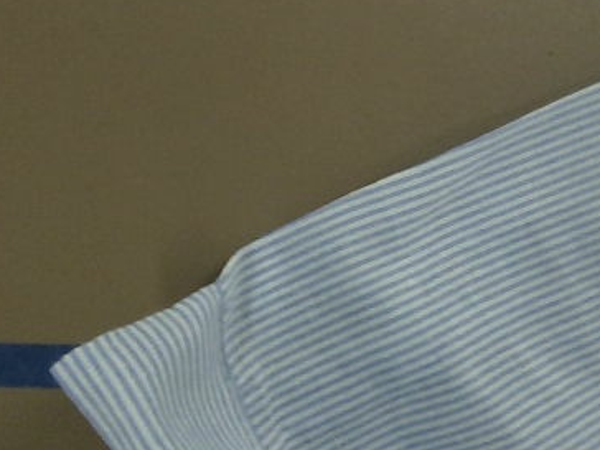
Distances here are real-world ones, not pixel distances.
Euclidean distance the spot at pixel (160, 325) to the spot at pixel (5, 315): 1.5 in.
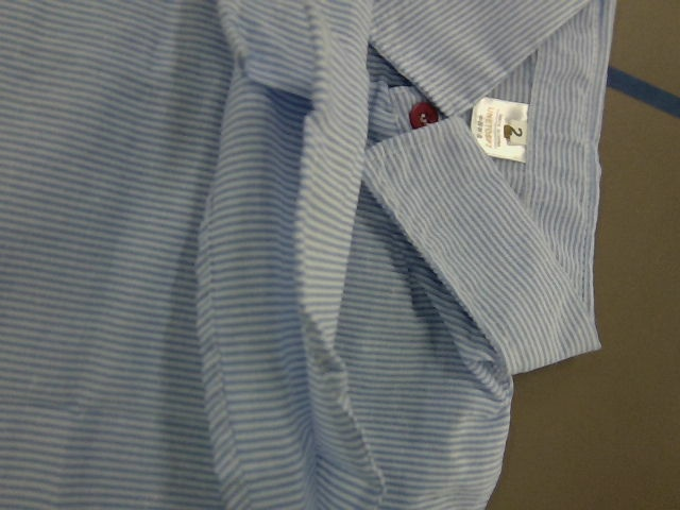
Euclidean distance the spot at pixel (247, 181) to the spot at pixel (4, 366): 3.6 in.
